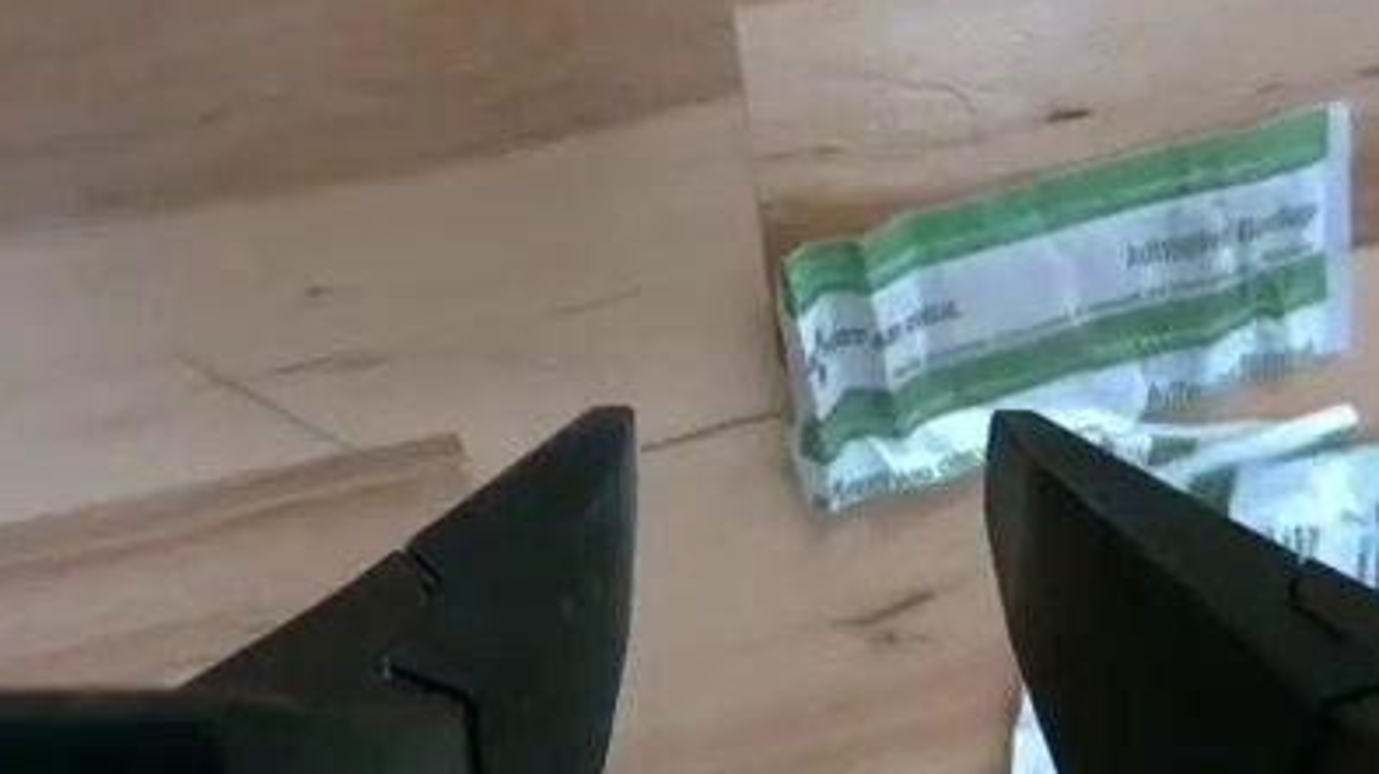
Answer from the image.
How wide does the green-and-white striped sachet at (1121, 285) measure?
3.3 cm
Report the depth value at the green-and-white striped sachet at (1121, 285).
14.6 cm
